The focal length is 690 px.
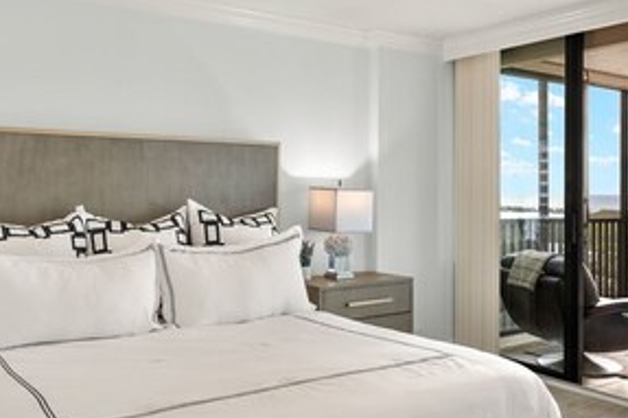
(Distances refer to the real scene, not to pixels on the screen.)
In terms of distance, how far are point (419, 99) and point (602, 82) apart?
4.24 feet

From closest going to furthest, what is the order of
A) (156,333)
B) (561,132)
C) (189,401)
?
(189,401) < (156,333) < (561,132)

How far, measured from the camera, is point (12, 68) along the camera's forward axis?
11.8ft

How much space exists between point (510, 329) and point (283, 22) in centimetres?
271

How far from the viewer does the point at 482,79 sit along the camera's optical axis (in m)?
5.05

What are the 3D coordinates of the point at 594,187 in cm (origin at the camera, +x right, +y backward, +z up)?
(185, -455, 15)

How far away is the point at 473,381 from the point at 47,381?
1.41m

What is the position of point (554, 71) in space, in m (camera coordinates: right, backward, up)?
(1.65, -4.71, 0.95)

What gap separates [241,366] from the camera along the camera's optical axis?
2430 mm

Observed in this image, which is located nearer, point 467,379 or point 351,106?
point 467,379

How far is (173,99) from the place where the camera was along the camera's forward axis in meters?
4.11

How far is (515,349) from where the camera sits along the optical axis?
5.01 metres

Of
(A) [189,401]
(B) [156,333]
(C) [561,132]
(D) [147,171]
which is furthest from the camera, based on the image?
(C) [561,132]

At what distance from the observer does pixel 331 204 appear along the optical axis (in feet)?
14.5

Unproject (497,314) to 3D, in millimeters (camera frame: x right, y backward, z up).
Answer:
(1332, -5006, -759)

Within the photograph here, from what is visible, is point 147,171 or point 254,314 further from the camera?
point 147,171

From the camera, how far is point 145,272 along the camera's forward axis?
3.11 metres

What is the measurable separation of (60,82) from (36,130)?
0.32 metres

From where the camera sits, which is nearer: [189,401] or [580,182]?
[189,401]

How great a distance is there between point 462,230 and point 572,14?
1.72 m

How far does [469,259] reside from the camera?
513cm

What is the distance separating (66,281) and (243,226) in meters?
1.25

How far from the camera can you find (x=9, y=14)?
3.58m
